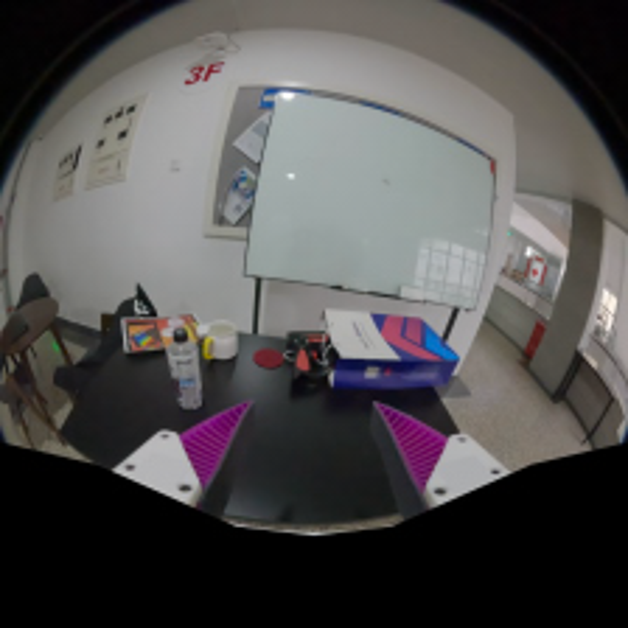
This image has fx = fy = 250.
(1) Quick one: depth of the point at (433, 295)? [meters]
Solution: About 1.092 m from the camera.
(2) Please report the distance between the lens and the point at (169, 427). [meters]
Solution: I'd estimate 0.406 m.
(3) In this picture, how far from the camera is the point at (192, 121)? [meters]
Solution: 1.005 m.
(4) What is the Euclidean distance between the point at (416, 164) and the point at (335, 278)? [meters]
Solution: They're about 0.671 m apart.
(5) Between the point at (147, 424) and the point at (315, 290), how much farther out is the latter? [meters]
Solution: Depth difference is 1.129 m.
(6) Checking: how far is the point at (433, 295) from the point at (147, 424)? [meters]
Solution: Roughly 1.212 m in a straight line.
